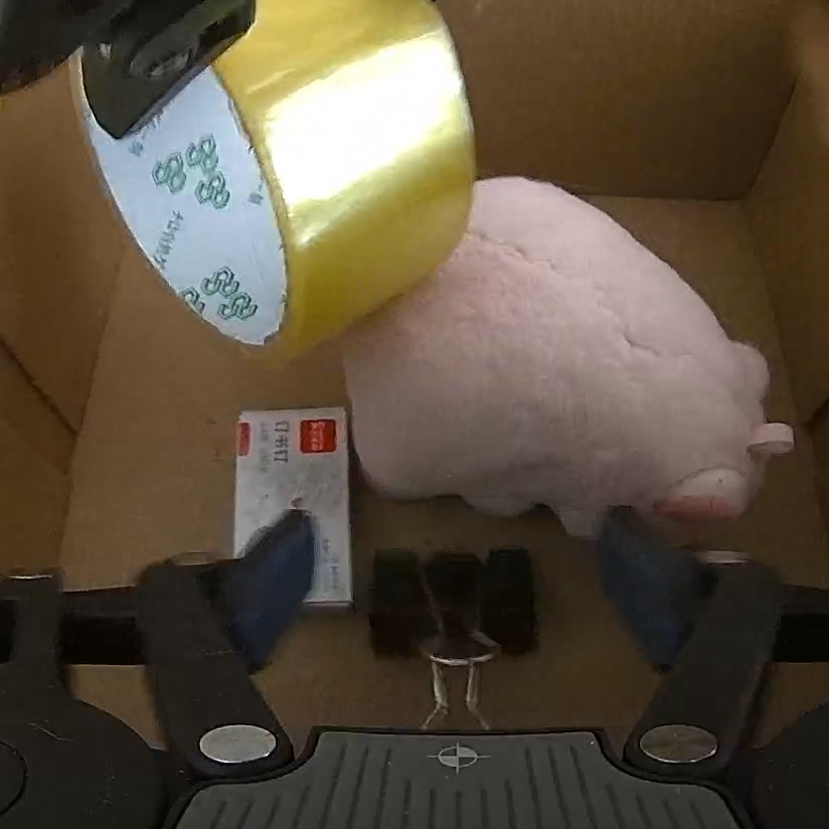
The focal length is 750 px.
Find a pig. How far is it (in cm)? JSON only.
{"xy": [550, 353], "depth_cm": 15.3}
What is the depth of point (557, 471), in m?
0.157
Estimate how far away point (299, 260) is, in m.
0.119
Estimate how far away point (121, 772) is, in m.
0.053
